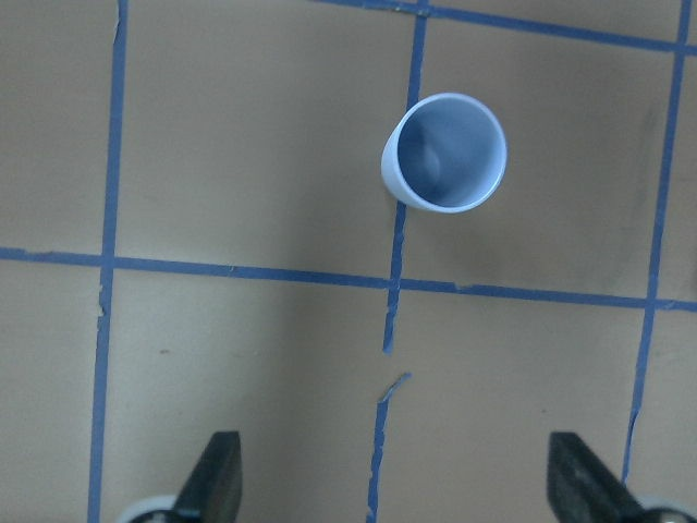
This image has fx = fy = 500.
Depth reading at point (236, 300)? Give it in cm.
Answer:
Point (236, 300) lies at roughly 43.4 cm from the camera.
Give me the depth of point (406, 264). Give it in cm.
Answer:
The camera is separated from point (406, 264) by 44.8 cm.
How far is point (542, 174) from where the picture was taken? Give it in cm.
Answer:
In camera coordinates, point (542, 174) has a depth of 45.5 cm.
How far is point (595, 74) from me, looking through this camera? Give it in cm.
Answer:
Relative to the camera, point (595, 74) sits at a depth of 45.3 cm.
